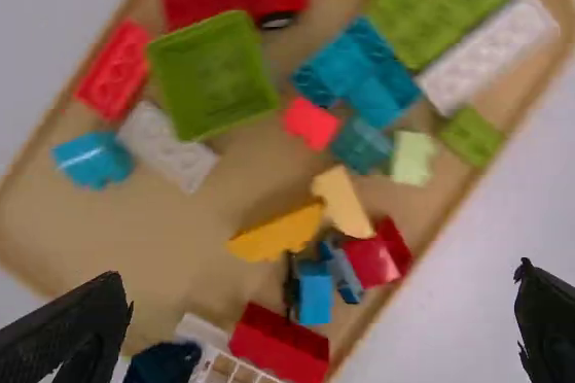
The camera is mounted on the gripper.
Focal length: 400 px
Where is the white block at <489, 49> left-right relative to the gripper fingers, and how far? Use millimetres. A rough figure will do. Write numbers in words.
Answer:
One hundred nine millimetres to the right.
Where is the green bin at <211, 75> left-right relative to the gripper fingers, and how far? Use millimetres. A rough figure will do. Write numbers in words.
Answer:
Sixty-six millimetres to the left.
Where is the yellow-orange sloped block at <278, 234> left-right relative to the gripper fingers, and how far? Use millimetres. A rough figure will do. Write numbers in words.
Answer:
Twenty-seven millimetres to the left.
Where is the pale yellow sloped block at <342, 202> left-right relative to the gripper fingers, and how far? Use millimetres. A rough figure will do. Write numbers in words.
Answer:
Thirteen millimetres to the right.
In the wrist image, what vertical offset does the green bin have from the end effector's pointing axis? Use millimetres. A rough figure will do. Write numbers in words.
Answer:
Four millimetres up.
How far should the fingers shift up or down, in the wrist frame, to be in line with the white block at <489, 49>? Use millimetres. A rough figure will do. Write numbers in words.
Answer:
Fourteen millimetres up.
